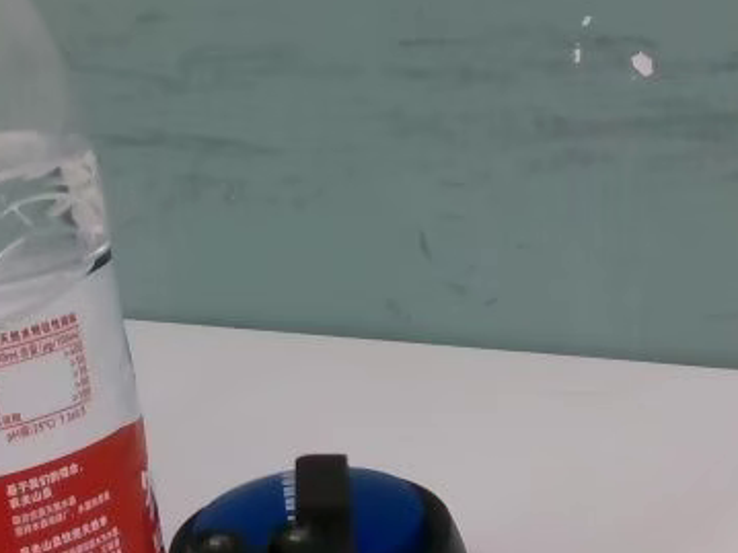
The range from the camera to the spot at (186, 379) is 57.5 cm.
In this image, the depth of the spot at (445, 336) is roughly 58.2 cm.
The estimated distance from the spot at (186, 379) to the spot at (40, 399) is 33.0 cm.
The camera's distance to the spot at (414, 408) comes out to 50.9 cm.
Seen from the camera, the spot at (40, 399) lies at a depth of 24.7 cm.
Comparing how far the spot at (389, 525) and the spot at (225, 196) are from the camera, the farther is the spot at (225, 196).
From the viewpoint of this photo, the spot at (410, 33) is 54.7 cm away.
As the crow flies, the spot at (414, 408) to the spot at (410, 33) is 16.4 cm.
